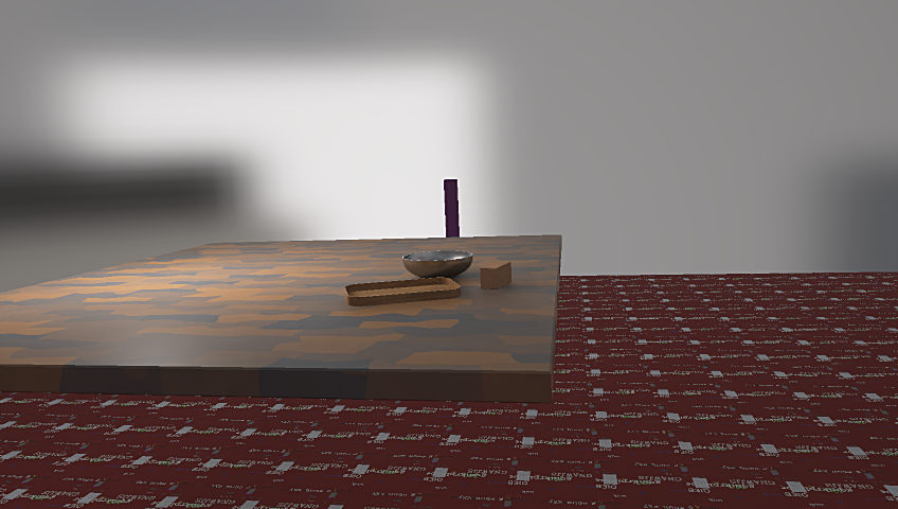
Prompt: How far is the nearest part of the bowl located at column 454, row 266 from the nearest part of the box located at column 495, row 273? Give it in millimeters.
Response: 57

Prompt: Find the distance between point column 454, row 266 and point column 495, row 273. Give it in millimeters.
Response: 106

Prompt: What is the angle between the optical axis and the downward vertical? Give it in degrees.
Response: 82

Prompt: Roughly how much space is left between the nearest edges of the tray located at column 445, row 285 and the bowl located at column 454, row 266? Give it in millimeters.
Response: 31

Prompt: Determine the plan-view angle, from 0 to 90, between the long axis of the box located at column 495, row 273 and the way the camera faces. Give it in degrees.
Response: 25

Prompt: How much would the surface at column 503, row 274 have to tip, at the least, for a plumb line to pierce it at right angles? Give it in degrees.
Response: 90

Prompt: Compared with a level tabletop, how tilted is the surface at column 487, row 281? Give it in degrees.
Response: 90

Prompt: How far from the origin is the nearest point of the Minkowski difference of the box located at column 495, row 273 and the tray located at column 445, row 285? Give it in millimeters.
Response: 38

